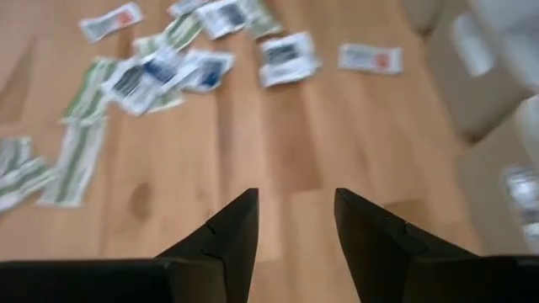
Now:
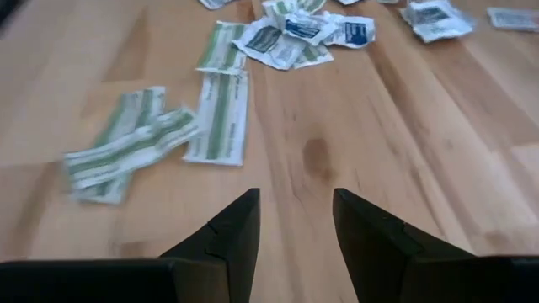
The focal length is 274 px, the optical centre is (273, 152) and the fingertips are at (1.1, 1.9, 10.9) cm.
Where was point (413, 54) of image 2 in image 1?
[255, 97]
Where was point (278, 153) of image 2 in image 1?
[111, 196]
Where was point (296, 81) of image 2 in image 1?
[145, 127]
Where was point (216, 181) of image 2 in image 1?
[59, 221]
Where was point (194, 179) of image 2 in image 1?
[41, 220]
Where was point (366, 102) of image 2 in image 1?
[195, 149]
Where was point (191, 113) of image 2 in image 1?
[50, 161]
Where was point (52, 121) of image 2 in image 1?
out of view
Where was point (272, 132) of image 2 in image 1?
[112, 177]
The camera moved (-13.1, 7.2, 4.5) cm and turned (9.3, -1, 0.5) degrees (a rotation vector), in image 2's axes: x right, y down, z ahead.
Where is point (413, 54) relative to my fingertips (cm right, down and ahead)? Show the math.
Match in image 1: (255, 97)
Lens distortion: small
Corrected for the turn = (255, 97) rotated by (-9.3, 1, -0.5) degrees = (260, 142)
Disparity in x = 260 - 413 = -153 px
Pixels from centre = 260 - 273 = -13 px
Depth = (focal length * move right - pixels from centre * move ahead) / disparity = (274 * (-13.1) - (-13) * 4.5) / (-153) = (-3589.4 - (-58.5)) / (-153) = -3530.9 / (-153) = 23.1 cm
Right of the camera ~ 11.9 cm
Down from the camera ~ -8.4 cm
From the fingertips = (right, down, depth) - fingertips = (11.9, -8.4, 23.1) - (1.1, 1.9, 10.9) = (10.8, -10.3, 12.2) cm
If I closed now, would that point be between the fingertips? no
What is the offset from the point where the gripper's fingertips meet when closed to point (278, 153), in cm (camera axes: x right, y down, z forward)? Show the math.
Match in image 1: (111, 196)
Lens distortion: small
Corrected for the turn = (111, 196) rotated by (-9.3, 1, -0.5) degrees = (112, 244)
Disparity in x = 112 - 278 = -166 px
Pixels from centre = 112 - 273 = -161 px
Depth = (focal length * move right - pixels from centre * move ahead) / disparity = (274 * (-13.1) - (-161) * 4.5) / (-166) = (-3589.4 - (-724.5)) / (-166) = -2864.9 / (-166) = 17.3 cm
Right of the camera = (x - centre x) * depth / focal length = (278 - 273) * 17.3 / 274 = 0.3 cm
Down from the camera = (y - centre y) * depth / focal length = (153 - 152) * 17.3 / 274 = 0.1 cm
From the fingertips = (right, down, depth) - fingertips = (0.3, 0.1, 17.3) - (1.1, 1.9, 10.9) = (-0.8, -1.8, 6.4) cm
If I closed now, would that point be between the fingertips? no
